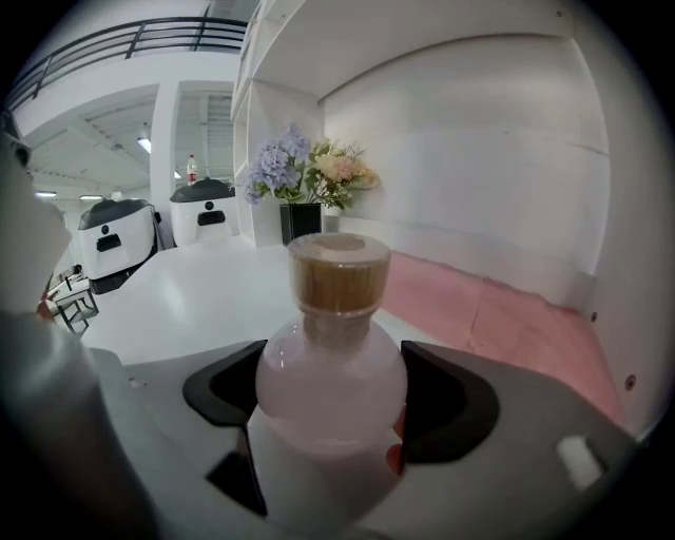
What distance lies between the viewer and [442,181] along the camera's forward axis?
288 millimetres

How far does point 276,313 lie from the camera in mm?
202

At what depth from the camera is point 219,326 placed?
170 mm

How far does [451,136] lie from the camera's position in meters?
0.236

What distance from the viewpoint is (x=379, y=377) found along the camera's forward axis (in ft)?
0.221

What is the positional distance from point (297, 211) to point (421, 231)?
337mm

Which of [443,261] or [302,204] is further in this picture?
[302,204]

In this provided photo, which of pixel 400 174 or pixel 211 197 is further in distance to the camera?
pixel 211 197

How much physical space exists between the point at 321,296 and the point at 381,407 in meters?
0.065

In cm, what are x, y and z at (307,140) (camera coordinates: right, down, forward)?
(-5.6, -23.6, 24.8)

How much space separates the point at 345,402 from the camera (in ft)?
0.197

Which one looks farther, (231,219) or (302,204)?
(231,219)

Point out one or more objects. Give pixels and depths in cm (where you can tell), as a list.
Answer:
- pink mat [496, 306]
- cork-coloured cap [339, 273]: 5.7 cm
- small bottle [331, 385]: 6.1 cm
- white table [190, 295]: 22.7 cm

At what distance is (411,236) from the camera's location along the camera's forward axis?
37.3 cm

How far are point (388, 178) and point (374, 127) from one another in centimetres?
16.6

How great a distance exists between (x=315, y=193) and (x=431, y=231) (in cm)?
34.1

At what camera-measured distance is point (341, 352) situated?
69 millimetres

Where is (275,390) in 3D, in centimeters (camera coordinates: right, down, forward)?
(-3.0, 6.0, 6.3)
